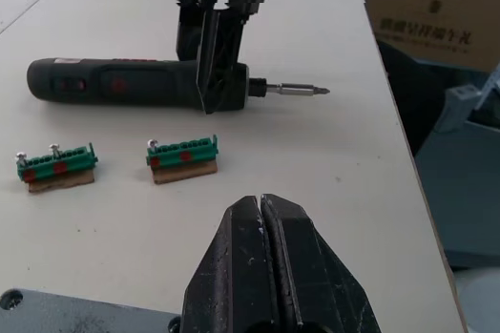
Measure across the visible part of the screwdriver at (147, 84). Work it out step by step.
Real size: about 24.2 cm
Edge pixels: (26, 79), (329, 92)
Apparent size = sqrt((329 - 26)^2 + (92 - 79)^2) = 303 px
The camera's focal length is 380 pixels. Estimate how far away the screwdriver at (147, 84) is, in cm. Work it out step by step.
Distance = focal length * real size / apparent size = 380 * 24.2 / 303 = 30.3 cm
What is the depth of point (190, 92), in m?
0.277
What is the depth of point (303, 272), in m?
0.064
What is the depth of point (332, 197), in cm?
25.0
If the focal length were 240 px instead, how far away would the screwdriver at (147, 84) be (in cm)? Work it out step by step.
Distance = focal length * real size / apparent size = 240 * 24.2 / 303 = 19.2 cm
